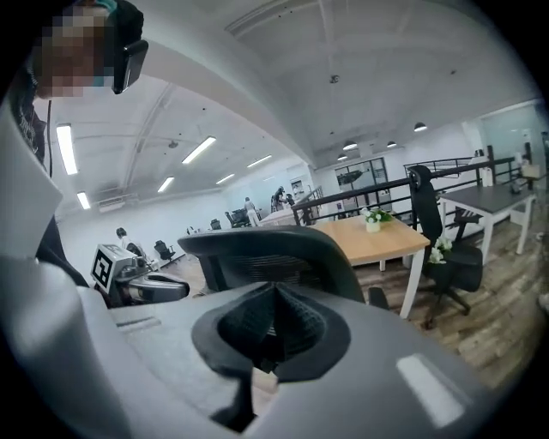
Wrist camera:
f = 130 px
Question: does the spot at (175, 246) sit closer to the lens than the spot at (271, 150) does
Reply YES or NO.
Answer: YES

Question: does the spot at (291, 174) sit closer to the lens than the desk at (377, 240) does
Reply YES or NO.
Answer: NO

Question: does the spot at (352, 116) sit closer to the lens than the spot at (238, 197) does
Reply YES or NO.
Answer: YES

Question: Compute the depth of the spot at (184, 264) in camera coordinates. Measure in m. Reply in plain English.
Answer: The depth is 4.13 m.

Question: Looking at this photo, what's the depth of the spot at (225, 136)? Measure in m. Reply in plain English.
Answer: 3.79 m or so.

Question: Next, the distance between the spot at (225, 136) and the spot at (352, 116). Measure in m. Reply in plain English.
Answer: roughly 4.66 m

